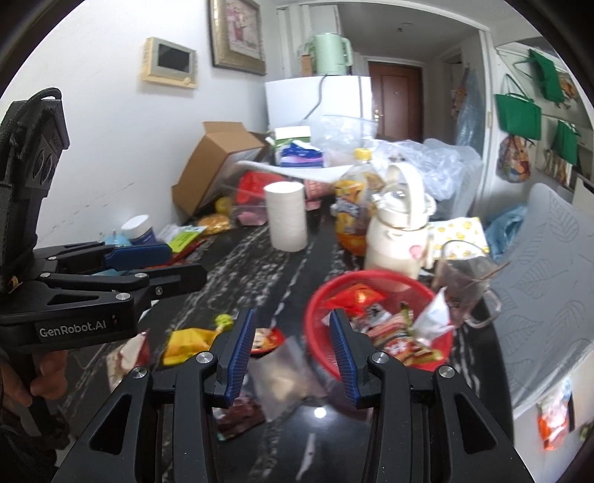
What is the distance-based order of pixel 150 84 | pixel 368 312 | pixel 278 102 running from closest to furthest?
1. pixel 368 312
2. pixel 150 84
3. pixel 278 102

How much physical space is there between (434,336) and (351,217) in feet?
0.840

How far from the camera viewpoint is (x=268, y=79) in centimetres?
107.7

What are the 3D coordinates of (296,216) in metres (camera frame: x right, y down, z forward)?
(0.008, -0.072, 0.428)

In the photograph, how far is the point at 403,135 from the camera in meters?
3.086

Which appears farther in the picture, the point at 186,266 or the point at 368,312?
the point at 368,312

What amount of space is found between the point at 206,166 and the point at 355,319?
1.607ft

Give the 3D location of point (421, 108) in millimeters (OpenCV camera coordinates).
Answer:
(2086, -2350, 2702)

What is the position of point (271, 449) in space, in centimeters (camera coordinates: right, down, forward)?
(-2.2, 20.3, 17.4)

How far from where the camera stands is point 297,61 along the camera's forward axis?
1.243 meters

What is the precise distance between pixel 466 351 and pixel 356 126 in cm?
66.6

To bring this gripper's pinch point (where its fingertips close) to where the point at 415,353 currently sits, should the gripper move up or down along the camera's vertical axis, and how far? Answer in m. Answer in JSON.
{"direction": "down", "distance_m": 0.066}

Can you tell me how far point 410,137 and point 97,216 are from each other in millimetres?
4035

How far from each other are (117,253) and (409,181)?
0.309 m

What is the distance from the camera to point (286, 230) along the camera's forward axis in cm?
44.2

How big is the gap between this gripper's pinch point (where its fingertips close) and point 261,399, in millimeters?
147

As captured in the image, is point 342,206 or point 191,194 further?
point 191,194

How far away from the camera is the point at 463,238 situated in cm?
36.6

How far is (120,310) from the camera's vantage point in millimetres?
72

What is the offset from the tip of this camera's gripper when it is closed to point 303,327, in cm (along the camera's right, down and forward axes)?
(1.5, 6.7, 18.2)

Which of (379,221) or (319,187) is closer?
(379,221)

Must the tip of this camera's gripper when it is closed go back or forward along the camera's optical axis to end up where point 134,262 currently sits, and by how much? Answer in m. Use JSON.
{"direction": "forward", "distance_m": 0.020}

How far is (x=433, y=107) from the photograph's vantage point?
2360 mm

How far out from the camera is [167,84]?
44.7 centimetres

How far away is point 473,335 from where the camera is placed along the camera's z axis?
0.248 meters

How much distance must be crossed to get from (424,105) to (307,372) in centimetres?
399.0

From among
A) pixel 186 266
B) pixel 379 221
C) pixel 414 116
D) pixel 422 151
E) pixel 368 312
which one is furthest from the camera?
pixel 414 116
